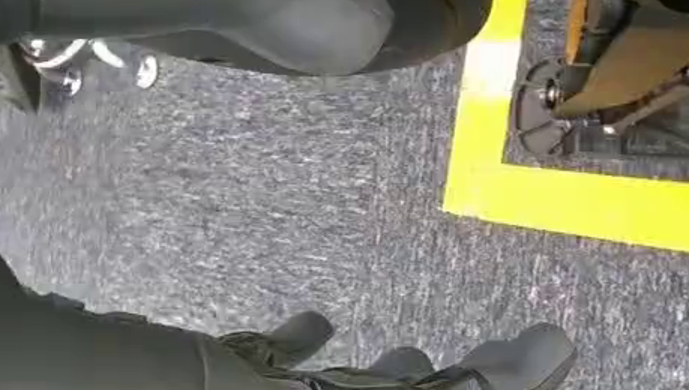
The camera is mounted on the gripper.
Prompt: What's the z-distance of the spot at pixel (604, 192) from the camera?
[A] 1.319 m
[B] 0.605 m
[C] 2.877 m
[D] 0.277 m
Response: B

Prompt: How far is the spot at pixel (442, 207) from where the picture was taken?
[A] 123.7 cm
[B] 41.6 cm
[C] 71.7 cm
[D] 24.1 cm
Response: C

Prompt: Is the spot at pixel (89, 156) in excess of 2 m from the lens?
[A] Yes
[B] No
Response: B

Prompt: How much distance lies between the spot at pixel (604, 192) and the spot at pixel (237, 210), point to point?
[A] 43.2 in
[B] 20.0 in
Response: B

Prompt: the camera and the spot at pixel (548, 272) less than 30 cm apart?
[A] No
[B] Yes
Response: A

